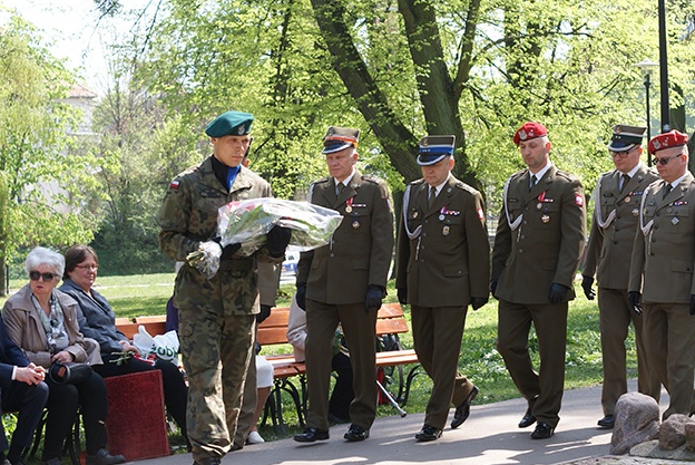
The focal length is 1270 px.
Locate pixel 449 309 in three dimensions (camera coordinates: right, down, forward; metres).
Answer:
(0.76, 0.57, 9.45)

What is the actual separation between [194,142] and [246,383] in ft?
66.4

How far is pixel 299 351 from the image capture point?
10847mm

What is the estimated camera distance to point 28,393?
8.65 m

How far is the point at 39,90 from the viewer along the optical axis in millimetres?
38863

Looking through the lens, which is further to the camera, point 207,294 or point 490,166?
point 490,166

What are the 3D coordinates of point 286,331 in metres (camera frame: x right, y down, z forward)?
(-0.53, 0.87, 11.21)

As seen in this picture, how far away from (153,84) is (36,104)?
498 inches

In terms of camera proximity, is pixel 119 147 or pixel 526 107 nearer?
pixel 526 107

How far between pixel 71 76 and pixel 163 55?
8373 mm

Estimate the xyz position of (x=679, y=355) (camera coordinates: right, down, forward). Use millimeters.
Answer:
(2363, 871, 9038)

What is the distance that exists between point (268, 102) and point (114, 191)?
3635cm

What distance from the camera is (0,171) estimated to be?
129ft

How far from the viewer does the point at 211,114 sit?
88.7 feet

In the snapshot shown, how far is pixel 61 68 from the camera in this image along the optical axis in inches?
1349

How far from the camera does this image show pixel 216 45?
2612 cm

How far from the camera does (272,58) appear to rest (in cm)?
2505

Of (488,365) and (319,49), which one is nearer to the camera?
(488,365)

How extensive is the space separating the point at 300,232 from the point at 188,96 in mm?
20002

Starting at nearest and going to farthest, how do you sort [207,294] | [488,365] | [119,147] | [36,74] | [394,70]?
1. [207,294]
2. [488,365]
3. [394,70]
4. [36,74]
5. [119,147]

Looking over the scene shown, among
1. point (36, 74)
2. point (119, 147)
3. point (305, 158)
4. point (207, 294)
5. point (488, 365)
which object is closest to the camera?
point (207, 294)

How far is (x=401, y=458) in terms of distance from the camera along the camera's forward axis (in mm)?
8631

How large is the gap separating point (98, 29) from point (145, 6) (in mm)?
1043
